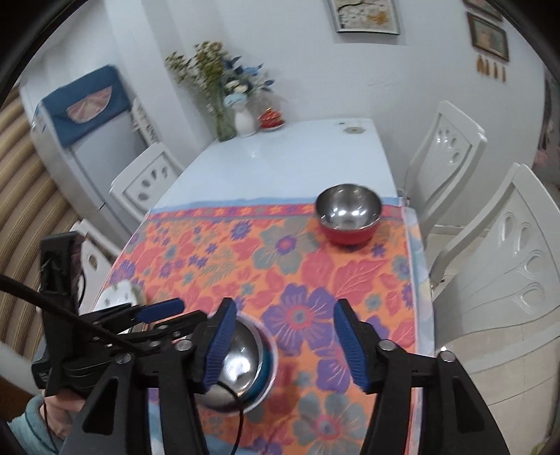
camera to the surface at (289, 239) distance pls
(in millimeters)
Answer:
410
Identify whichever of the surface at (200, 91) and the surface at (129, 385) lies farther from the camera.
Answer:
surface at (200, 91)
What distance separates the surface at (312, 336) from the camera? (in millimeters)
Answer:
282
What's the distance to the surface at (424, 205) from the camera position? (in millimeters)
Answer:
644
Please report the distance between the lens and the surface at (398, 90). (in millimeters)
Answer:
633
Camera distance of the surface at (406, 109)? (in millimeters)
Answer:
685
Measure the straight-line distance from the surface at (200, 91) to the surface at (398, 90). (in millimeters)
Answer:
886
